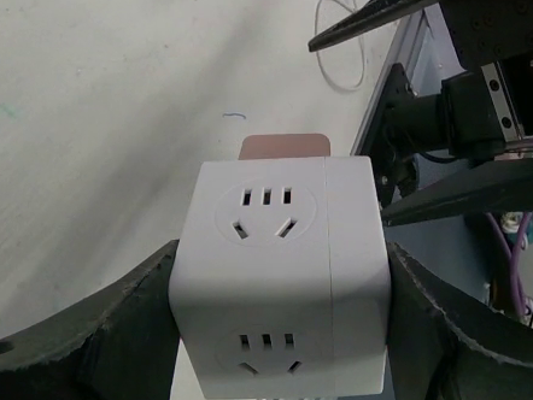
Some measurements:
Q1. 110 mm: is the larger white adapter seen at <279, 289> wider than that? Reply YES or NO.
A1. NO

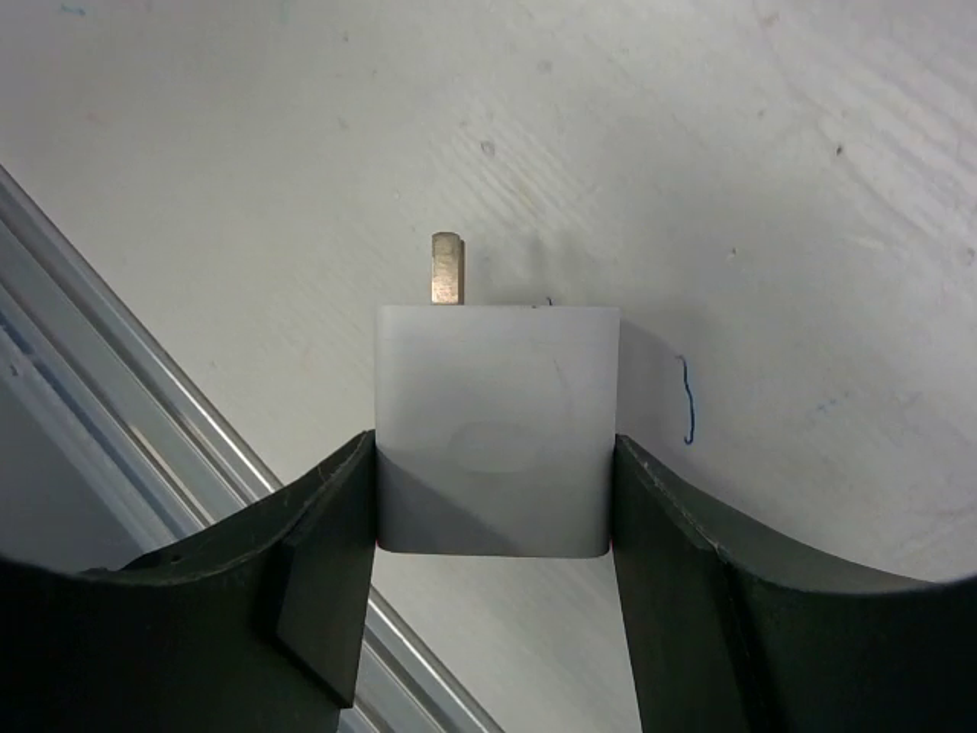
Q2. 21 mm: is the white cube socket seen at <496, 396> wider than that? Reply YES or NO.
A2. YES

